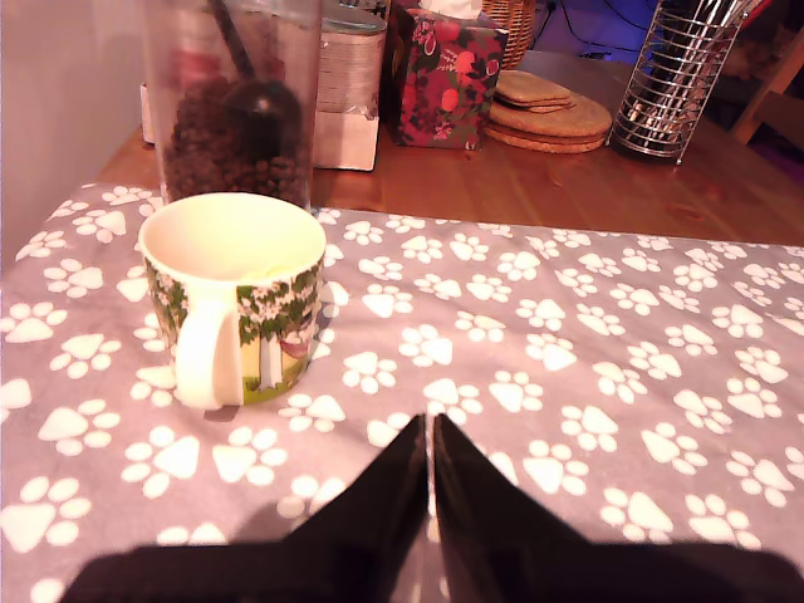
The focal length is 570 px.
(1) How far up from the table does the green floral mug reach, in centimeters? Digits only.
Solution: 7.7
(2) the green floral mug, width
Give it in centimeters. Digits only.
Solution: 7.5
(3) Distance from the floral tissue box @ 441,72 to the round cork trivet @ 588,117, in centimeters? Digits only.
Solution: 21.2
